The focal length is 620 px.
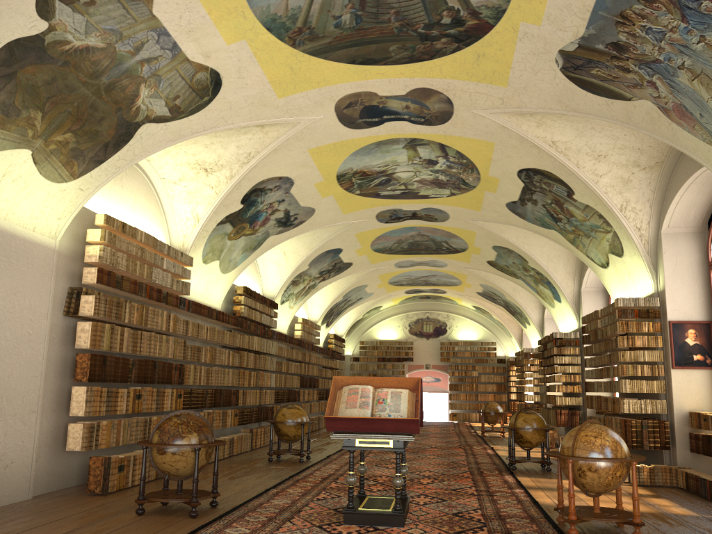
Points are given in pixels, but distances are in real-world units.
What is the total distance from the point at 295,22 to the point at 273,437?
46.2 ft

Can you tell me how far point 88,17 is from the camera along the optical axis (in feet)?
26.5

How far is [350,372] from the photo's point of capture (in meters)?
39.4

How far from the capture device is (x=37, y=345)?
32.6ft

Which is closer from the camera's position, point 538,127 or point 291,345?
point 538,127

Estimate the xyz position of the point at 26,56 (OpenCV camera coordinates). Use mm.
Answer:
(-4268, -2886, 7991)

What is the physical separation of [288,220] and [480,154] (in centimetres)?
611

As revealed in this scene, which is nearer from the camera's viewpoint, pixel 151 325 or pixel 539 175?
pixel 151 325

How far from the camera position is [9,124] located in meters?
8.51

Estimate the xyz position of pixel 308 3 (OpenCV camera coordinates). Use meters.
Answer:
(-0.71, -4.10, 9.17)

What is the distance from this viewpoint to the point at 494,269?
25.7 metres

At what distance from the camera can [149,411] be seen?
41.1 ft

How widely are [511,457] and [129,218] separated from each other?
1043 centimetres

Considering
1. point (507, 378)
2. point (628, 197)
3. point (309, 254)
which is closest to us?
point (628, 197)

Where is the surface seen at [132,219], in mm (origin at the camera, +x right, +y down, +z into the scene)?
(-4776, -1281, 13172)

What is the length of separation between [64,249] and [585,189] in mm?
10631

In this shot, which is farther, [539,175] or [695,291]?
[539,175]

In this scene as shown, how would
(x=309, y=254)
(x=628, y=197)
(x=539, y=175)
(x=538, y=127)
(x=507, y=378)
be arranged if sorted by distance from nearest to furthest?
1. (x=538, y=127)
2. (x=628, y=197)
3. (x=539, y=175)
4. (x=309, y=254)
5. (x=507, y=378)

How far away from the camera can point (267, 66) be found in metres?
10.6

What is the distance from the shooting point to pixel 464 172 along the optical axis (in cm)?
1588

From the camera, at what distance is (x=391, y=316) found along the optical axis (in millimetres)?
39675

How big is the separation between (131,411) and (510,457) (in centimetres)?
877

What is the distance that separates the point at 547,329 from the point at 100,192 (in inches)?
865
